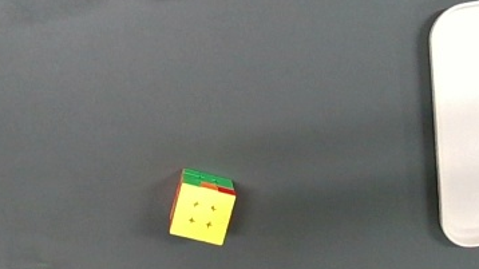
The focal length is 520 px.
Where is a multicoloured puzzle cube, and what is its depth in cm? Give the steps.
Location: (205, 200)
Endpoints: (174, 199), (231, 214)
Apparent size = √((231 − 174)² + (214 − 199)²) = 59 px
True size ≈ 5.8 cm
Distance = focal length × true size ÷ apparent size = 520 × 5.8 ÷ 59 = 51.1 cm
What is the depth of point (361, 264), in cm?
59.4
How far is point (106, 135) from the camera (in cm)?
55.8
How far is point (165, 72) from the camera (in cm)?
54.2
